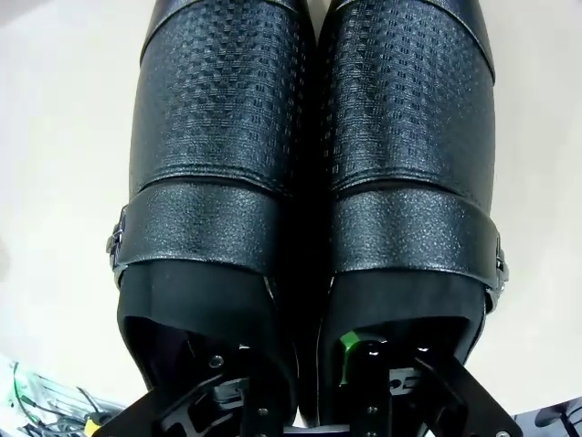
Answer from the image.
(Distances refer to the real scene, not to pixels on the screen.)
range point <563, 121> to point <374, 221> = 6.4 in
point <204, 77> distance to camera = 3.9 in
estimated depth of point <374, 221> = 3.7 in
